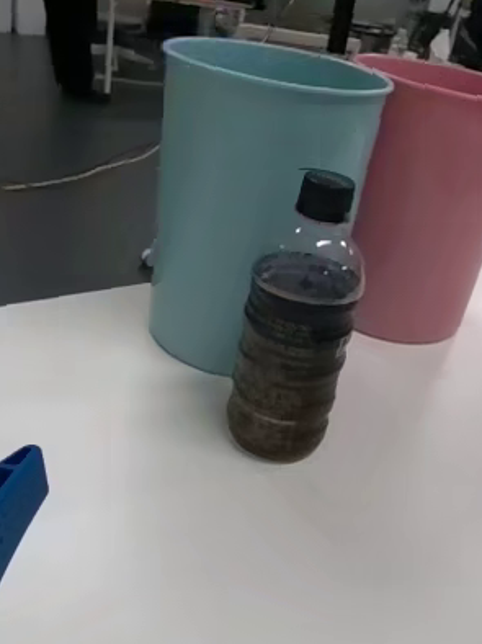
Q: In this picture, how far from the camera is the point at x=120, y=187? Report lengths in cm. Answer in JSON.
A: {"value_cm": 314.4}
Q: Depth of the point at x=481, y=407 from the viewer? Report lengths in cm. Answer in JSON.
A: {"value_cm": 49.8}
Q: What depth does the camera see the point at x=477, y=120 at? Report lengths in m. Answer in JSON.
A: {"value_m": 0.457}
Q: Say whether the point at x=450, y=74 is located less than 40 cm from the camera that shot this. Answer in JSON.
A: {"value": false}
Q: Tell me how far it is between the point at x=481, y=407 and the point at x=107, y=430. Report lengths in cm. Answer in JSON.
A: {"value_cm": 28.4}
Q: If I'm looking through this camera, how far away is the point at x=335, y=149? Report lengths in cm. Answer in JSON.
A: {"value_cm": 40.6}
